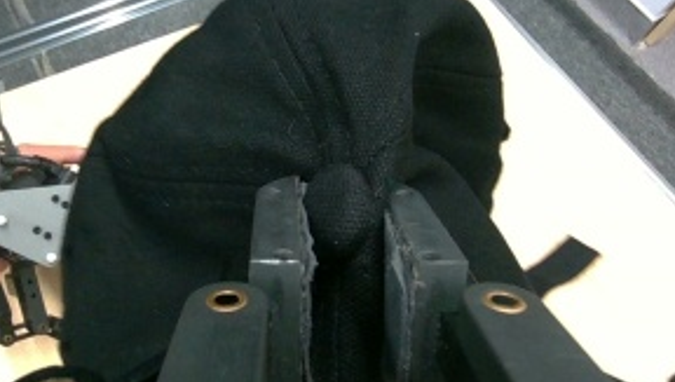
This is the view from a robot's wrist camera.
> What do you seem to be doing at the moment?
I seem to be gripping or about to grip a bunched-up part of a dark fabric item.
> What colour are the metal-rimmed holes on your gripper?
Their rims are a brassy gold colour.
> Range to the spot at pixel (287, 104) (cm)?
11.9 centimetres
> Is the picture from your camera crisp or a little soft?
It is a little soft, with fine details slightly blurred.
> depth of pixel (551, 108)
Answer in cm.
53.1 centimetres
